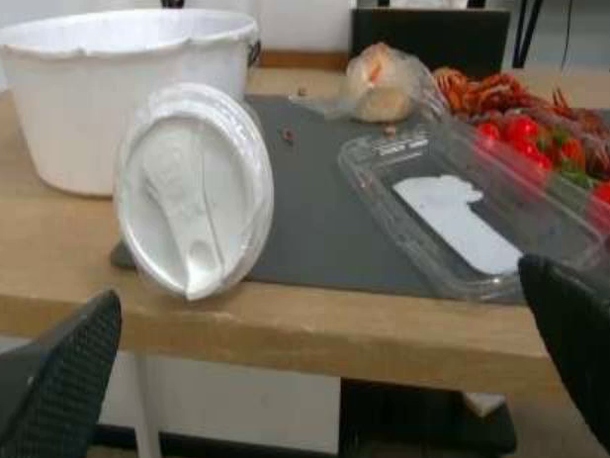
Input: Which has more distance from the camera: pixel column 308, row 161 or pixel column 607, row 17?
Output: Pixel column 607, row 17.
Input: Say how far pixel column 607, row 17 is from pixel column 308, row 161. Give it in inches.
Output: 112.1 inches.
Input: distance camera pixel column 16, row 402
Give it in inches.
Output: 3.0 inches.
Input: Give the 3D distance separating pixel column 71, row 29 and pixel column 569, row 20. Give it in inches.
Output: 111.7 inches.
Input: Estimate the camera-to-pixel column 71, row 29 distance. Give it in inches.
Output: 19.0 inches.
